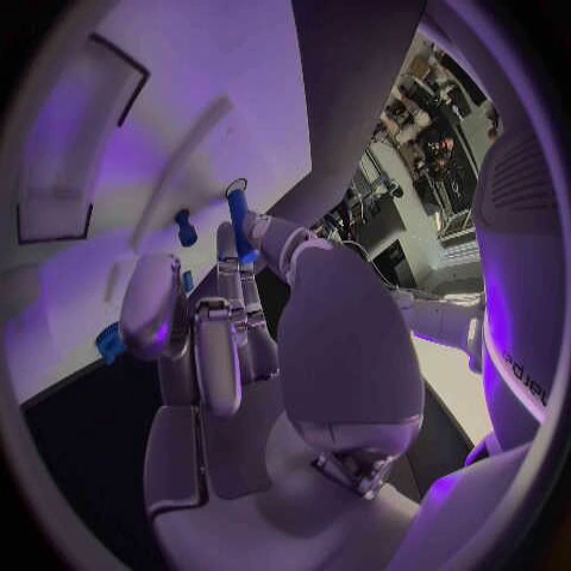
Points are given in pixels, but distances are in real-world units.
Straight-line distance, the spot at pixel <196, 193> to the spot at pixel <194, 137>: 3.7 cm.
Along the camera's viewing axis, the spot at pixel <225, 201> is 13.6 cm out.
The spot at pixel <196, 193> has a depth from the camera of 10.1 cm.
